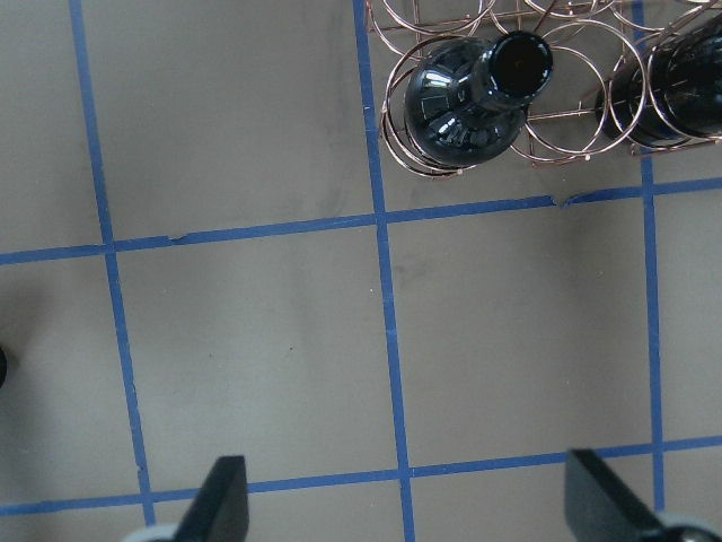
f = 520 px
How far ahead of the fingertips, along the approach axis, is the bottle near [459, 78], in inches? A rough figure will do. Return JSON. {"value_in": 5}
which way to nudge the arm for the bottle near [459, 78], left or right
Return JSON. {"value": "right"}
